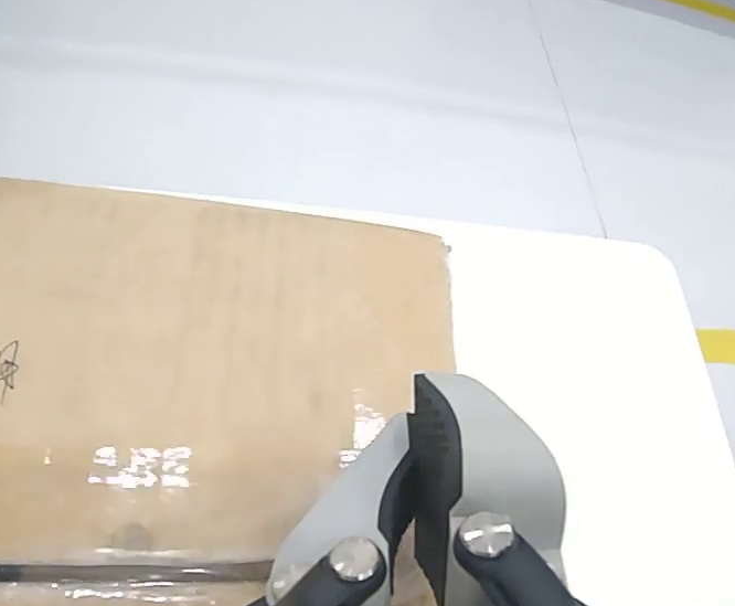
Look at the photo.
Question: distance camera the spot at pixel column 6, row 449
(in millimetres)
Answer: Maybe 134 millimeters.

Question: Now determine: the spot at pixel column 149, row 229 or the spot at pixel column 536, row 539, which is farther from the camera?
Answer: Looks like the spot at pixel column 149, row 229.

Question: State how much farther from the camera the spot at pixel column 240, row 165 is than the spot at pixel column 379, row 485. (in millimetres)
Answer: Estimated 1134 millimeters.

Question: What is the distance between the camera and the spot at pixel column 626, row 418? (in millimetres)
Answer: Depth: 358 millimeters.

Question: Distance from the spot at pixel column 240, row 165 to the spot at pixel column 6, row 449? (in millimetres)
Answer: roughly 1154 millimeters

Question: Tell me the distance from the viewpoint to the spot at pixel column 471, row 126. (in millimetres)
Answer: 1449 millimeters.

